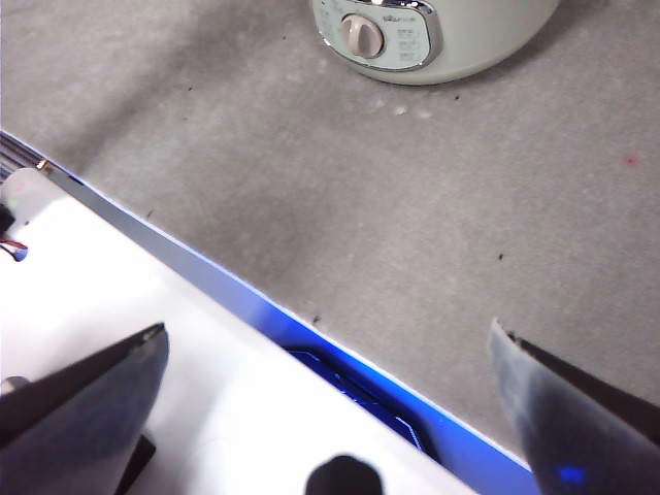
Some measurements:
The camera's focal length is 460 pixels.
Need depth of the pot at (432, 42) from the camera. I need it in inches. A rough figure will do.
about 15 in

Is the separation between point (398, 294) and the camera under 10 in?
no

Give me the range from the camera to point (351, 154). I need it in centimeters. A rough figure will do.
about 45 cm

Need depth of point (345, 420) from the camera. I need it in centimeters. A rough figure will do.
about 35 cm

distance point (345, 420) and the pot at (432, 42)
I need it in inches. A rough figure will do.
about 12 in

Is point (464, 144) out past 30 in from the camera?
no

